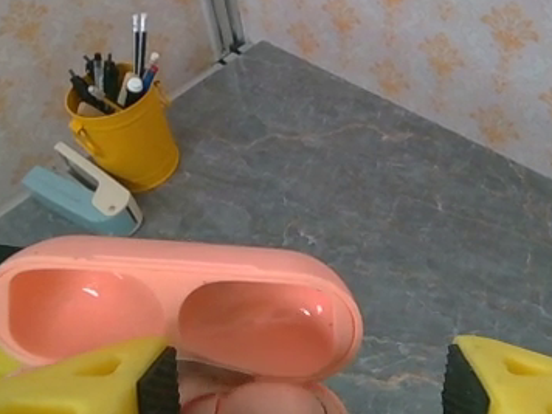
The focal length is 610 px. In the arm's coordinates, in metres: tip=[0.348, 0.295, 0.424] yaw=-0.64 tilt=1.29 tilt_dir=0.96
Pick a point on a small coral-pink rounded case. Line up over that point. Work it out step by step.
Small coral-pink rounded case: at (262, 312)
Going straight down, the gripper lands at: (315, 385)
Offset right in the image ≈ -0.009 m
Offset up in the image ≈ 0.010 m
Image right, in the arm's axes = (cos(yaw), sin(yaw)) = (cos(-0.64), sin(-0.64)) = (0.802, -0.597)
Image up, in the arm's axes = (-sin(yaw), cos(yaw)) = (0.597, 0.802)
Move = offset right × image right + offset up × image up = -0.009 × (0.802, -0.597) + 0.010 × (0.597, 0.802) = (-0.001, 0.013) m
Target = tip + move = (0.348, 0.295) + (-0.001, 0.013) = (0.347, 0.308) m
Length of the move = √((-0.001)² + 0.013²) = 0.013 m
Lined up to begin with (within 0.02 m)? 0.013 < 0.02, so yes
